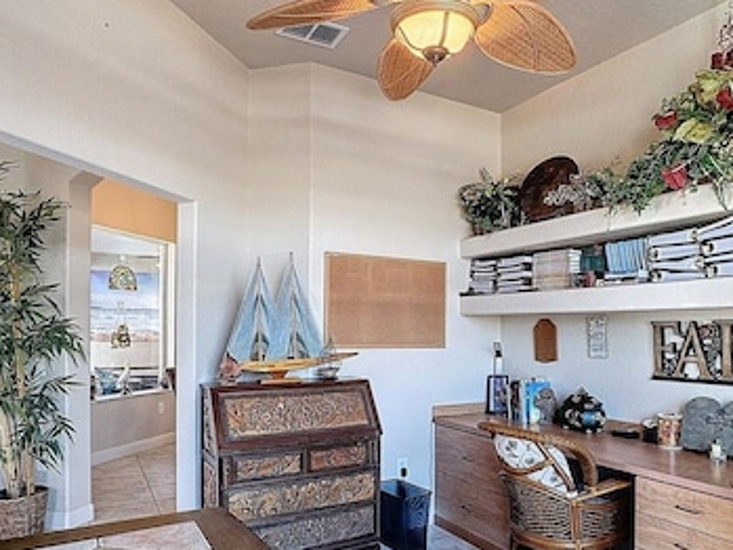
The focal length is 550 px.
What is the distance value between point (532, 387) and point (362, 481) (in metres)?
1.28

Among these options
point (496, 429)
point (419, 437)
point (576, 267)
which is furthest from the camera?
point (419, 437)

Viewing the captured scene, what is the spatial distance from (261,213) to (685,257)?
8.52ft

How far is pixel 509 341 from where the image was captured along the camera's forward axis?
13.5 feet

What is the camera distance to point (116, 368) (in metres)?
7.18

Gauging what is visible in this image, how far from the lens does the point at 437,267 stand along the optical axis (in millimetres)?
4058

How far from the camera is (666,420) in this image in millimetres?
2675

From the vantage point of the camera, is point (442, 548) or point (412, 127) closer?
point (442, 548)

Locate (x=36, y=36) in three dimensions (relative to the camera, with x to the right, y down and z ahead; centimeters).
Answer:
(-127, -91, 244)

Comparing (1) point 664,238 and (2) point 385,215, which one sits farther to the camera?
(2) point 385,215

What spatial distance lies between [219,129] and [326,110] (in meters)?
0.69

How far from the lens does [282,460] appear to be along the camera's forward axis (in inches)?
116

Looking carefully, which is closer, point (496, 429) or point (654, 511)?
point (654, 511)

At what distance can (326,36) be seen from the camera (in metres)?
3.41

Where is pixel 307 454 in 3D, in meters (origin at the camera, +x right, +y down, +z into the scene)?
(-0.31, 1.01, 3.02)

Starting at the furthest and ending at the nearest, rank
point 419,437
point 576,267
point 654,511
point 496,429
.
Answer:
point 419,437
point 576,267
point 496,429
point 654,511

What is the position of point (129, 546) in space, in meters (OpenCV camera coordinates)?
(-0.56, 0.65, 1.32)

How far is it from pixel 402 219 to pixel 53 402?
2.58 metres

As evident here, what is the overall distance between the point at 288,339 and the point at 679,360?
2245mm

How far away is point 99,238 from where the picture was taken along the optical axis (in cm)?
703

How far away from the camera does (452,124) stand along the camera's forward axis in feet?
13.8

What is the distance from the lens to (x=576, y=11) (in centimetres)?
295

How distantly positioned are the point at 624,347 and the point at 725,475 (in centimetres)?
114
